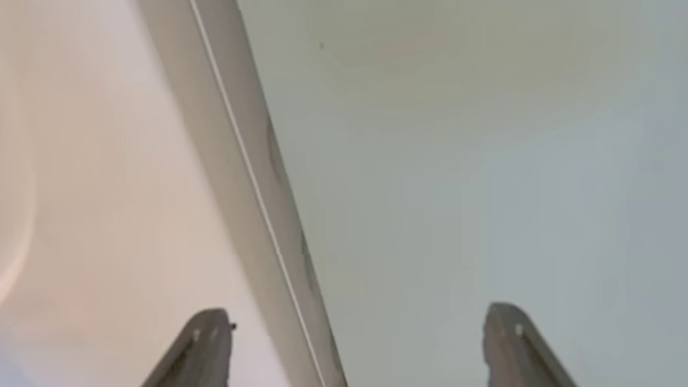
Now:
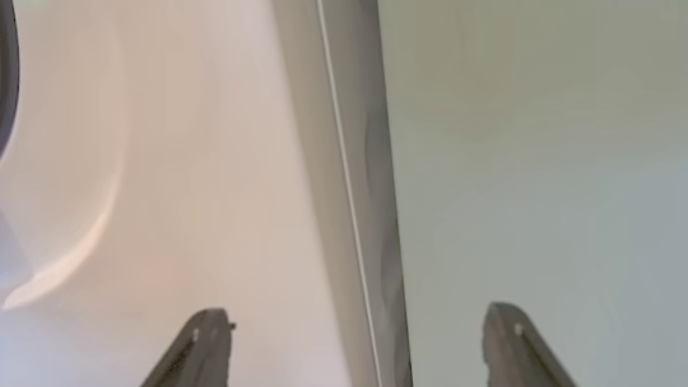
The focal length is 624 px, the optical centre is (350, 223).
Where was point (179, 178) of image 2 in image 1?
[91, 196]
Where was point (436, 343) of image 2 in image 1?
[355, 320]
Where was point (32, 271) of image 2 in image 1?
out of view
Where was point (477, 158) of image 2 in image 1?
[357, 147]
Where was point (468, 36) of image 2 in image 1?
[328, 39]
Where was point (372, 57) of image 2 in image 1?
[251, 66]
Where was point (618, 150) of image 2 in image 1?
[478, 126]
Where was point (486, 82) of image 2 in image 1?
[351, 78]
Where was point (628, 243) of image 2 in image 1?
[504, 208]
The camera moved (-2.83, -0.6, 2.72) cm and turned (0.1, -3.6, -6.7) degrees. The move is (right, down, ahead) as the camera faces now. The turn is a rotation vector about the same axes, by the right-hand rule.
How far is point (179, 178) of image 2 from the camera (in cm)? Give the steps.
In image 1: (91, 196)
Lens distortion: small
Corrected for the turn = (91, 196) rotated by (-0.1, 3.6, 6.7) degrees = (140, 171)
Disparity in x = 140 - 179 = -39 px
Pixels from centre = 140 - 350 = -210 px
Depth = (focal length * move right - pixels from centre * move ahead) / disparity = (624 * (-2.83) - (-210) * 2.72) / (-39) = (-1765.92 - (-571.2)) / (-39) = -1194.72 / (-39) = 30.6 cm
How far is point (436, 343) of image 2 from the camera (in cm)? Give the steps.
In image 1: (355, 320)
Lens distortion: small
Corrected for the turn = (355, 320) rotated by (-0.1, 3.6, 6.7) degrees = (383, 324)
Disparity in x = 383 - 436 = -53 px
Pixels from centre = 383 - 350 = 33 px
Depth = (focal length * move right - pixels from centre * move ahead) / disparity = (624 * (-2.83) - 33 * 2.72) / (-53) = (-1765.92 - 89.76) / (-53) = -1855.68 / (-53) = 35.0 cm
